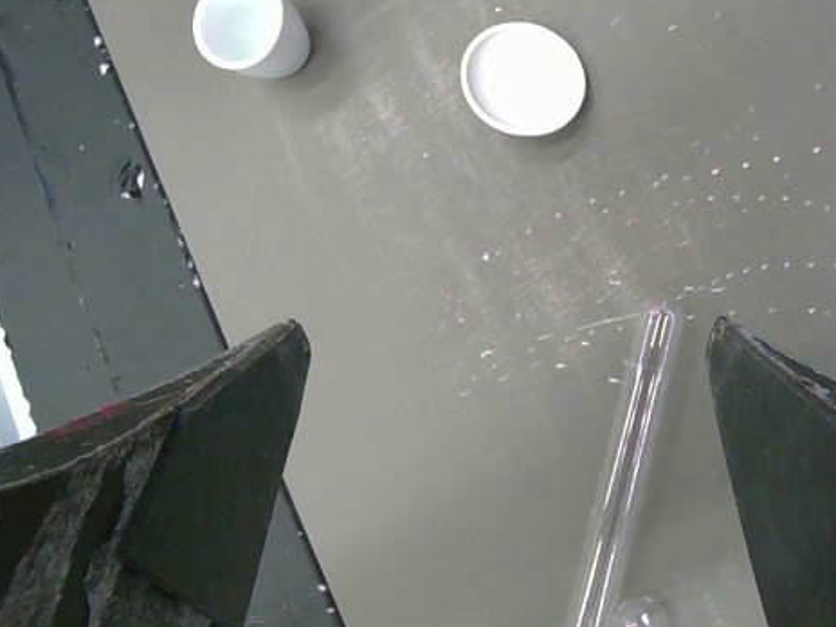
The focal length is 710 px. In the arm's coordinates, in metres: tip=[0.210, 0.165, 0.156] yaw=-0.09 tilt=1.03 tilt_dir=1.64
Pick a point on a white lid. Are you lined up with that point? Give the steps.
White lid: pixel (521, 74)
Going straight down, the gripper lands at: (599, 344)
Offset right in the image ≈ -0.030 m
Offset up in the image ≈ 0.113 m
Image right, in the arm's axes = (cos(yaw), sin(yaw)) = (cos(-0.09), sin(-0.09)) = (0.996, -0.090)
Image up, in the arm's axes = (-sin(yaw), cos(yaw)) = (0.090, 0.996)
Move = offset right × image right + offset up × image up = -0.030 × (0.996, -0.090) + 0.113 × (0.090, 0.996) = (-0.020, 0.115) m
Goal = tip + move = (0.210, 0.165) + (-0.020, 0.115) = (0.190, 0.280) m
Distance to move = √((-0.020)² + 0.115²) = 0.117 m
Lined up (within 0.02 m)? 0.117 ≥ 0.02, so no
